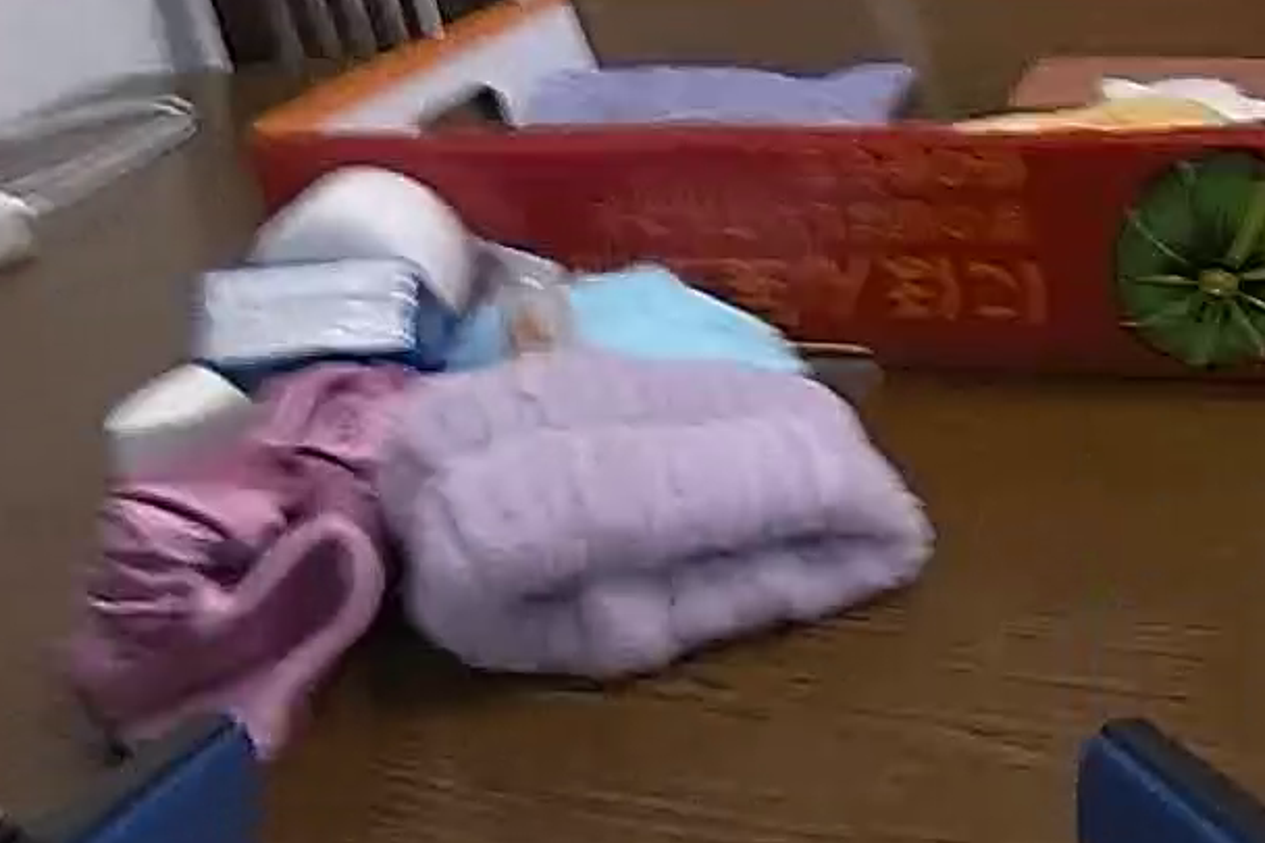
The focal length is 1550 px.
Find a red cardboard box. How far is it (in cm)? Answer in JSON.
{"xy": [1218, 250], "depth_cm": 35.8}
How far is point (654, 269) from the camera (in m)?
0.421
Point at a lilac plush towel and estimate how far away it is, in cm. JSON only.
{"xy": [583, 513], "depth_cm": 29.2}
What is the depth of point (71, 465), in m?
0.431
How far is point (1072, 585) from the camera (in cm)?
31.1
